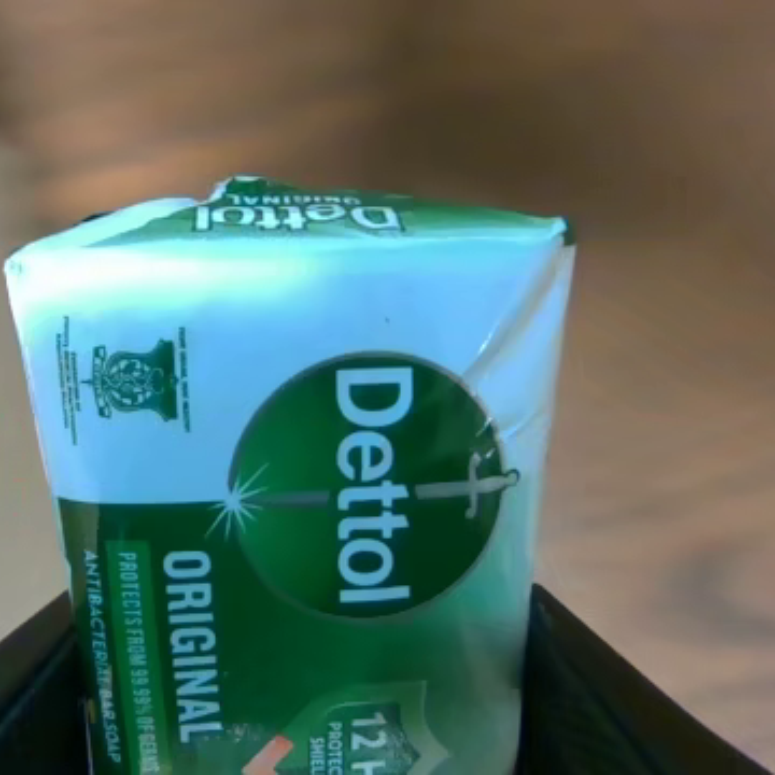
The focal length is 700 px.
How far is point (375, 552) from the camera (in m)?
0.066
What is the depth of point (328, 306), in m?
0.061
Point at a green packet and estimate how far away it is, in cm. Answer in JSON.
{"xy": [289, 341], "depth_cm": 6.1}
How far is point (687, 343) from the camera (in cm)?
24.6
